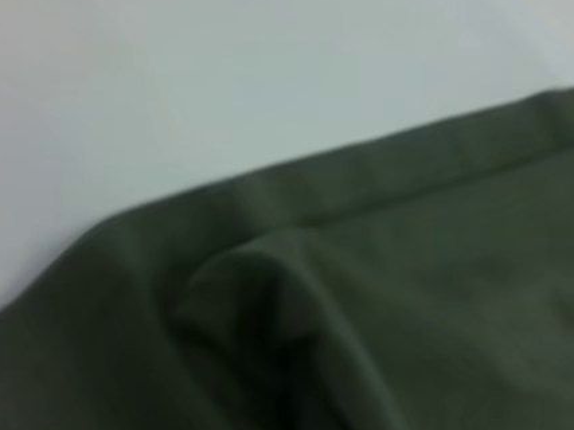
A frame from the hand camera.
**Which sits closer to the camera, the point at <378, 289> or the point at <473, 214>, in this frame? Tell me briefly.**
The point at <378, 289> is closer.

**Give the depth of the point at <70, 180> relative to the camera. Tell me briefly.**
The depth is 0.249 m.

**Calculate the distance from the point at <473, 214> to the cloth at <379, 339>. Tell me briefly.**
0.096 m

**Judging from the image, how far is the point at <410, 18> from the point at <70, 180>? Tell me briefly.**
They're about 0.228 m apart.

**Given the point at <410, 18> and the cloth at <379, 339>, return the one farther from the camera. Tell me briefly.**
That would be the point at <410, 18>.

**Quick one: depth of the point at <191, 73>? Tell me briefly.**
That's 0.307 m.

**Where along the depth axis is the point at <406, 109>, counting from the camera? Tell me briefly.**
Its depth is about 0.367 m.

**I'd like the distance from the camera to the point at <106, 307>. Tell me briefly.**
That's 0.228 m.

